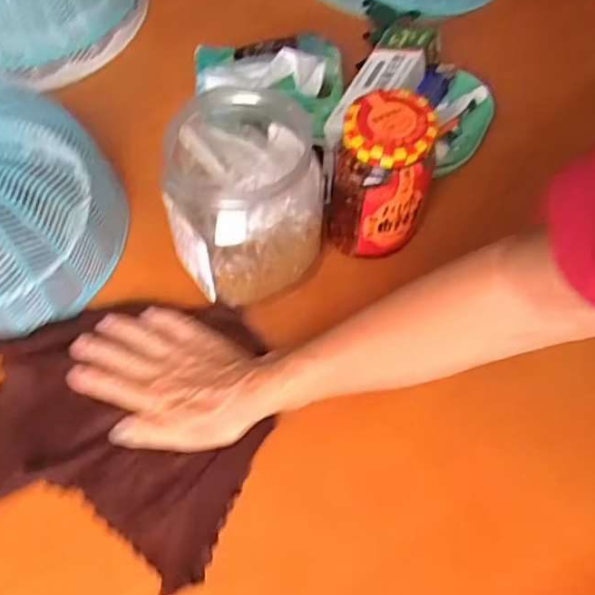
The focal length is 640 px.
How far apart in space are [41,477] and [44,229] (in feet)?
0.601

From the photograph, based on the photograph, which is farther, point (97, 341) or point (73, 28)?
point (73, 28)

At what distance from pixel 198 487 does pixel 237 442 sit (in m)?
0.043

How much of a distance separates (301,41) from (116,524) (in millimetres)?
444

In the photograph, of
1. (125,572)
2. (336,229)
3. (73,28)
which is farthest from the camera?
(73,28)

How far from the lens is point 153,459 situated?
1.464 feet

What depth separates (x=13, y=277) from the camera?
47.1cm

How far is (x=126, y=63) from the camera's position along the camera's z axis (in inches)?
26.35

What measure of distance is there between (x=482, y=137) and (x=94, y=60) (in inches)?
14.93

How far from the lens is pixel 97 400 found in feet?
1.532

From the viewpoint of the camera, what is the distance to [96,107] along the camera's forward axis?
63.4cm

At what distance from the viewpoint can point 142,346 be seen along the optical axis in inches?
19.16

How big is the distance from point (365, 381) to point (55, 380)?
0.238m

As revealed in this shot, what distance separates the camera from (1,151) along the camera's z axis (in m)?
0.482

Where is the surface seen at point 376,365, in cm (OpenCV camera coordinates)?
(5.0, 4.6, 41.1)

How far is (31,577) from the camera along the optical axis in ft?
1.338

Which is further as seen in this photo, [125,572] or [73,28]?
[73,28]

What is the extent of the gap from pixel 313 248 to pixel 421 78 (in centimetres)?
19.8

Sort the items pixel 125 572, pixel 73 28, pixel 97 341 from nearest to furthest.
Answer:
pixel 125 572, pixel 97 341, pixel 73 28

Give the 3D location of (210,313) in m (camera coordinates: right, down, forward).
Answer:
(-0.071, 0.015, 0.508)

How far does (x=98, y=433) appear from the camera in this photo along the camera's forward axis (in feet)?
1.491

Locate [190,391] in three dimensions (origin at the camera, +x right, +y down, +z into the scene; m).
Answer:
(-0.078, 0.069, 0.447)
